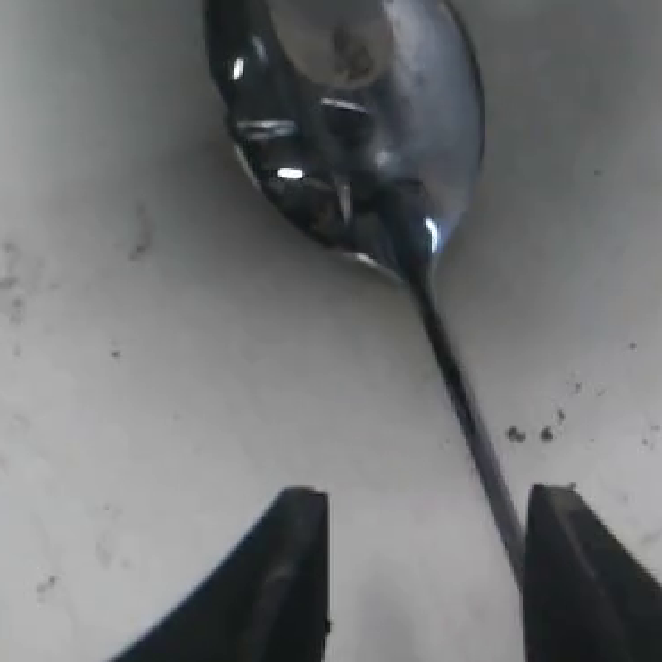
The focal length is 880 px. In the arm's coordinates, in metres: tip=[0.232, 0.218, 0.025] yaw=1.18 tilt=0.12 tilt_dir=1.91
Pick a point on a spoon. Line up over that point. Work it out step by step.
Spoon: pixel (339, 49)
Spot straight below the gripper: (413, 449)
Gap right in the image: about -0.013 m
Gap up in the image: about 0.065 m
Image right, in the arm's axes = (cos(yaw), sin(yaw)) = (cos(1.18), sin(1.18)) = (0.381, 0.925)
Image up, in the arm's axes = (-sin(yaw), cos(yaw)) = (-0.925, 0.381)
Move = gap right * image right + gap up * image up = -0.013 * (0.381, 0.925) + 0.065 * (-0.925, 0.381) = (-0.065, 0.013) m
Goal = tip + move = (0.232, 0.218) + (-0.065, 0.013) = (0.167, 0.231) m
Distance to move = sqrt((-0.065)^2 + 0.013^2) = 0.066 m
Lined up to begin with (within 0.02 m)? 0.066 >= 0.02, so no
